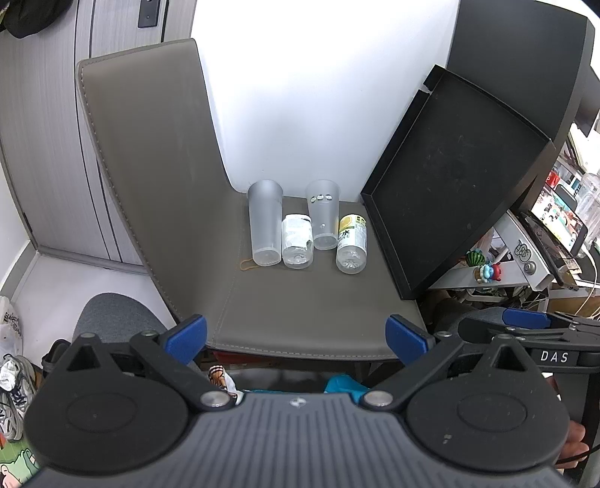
Prompt: Which object has the smaller footprint in reality, the black tray located at (461, 156) or the cup located at (321, 192)?
Response: cup

Prompt: relative to the black tray located at (461, 156), is the grey chair seat located at (144, 99) left or right in the picture?
Response: left

Prompt: Getting the cup located at (321, 192) to the grey chair seat located at (144, 99) means moving it which way on screen, right or left?
Response: left

Prompt: Suppose the cup located at (321, 192) doesn't move. Would the grey chair seat located at (144, 99) have to travel farther from the camera or closer to the camera to reach it?
Response: farther

Prompt: To get the black tray located at (461, 156) over to the grey chair seat located at (144, 99), would it have to move closer to the camera or farther from the camera?
Response: closer

